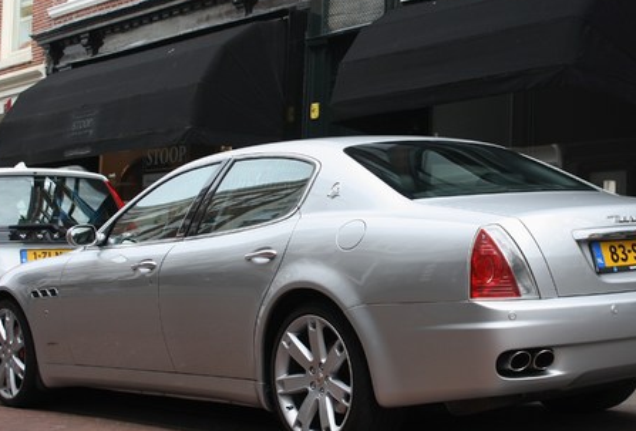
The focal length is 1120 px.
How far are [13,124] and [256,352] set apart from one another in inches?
448

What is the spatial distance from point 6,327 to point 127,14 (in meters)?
8.99

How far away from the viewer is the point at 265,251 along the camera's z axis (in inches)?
210

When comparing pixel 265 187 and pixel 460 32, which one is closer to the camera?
pixel 265 187

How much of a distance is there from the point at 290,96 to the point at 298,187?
24.5ft

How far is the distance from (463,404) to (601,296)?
74cm

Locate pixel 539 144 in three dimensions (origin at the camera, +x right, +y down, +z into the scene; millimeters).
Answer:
(2035, -652, 10197)

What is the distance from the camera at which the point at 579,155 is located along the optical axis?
979cm

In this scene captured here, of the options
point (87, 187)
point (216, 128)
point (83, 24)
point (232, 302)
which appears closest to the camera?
point (232, 302)

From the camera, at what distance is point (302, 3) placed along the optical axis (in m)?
12.8

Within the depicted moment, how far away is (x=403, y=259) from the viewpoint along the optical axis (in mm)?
4704

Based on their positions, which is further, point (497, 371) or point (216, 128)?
point (216, 128)

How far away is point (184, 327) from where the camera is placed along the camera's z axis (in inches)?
227

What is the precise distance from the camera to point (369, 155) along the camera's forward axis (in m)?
5.43

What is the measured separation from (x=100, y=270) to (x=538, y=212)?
2.84 m

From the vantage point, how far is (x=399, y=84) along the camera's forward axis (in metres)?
10.1

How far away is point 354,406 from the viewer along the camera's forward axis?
15.8 feet

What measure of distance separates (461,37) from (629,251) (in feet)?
16.9

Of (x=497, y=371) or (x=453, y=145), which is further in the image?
(x=453, y=145)

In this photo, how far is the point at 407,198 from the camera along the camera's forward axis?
16.2 feet

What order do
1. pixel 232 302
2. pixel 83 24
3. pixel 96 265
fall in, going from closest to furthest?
pixel 232 302
pixel 96 265
pixel 83 24

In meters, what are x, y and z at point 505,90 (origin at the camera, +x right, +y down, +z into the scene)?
(1.53, -1.02, 9.06)

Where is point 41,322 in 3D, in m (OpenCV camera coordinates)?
(-1.71, 0.66, 6.97)
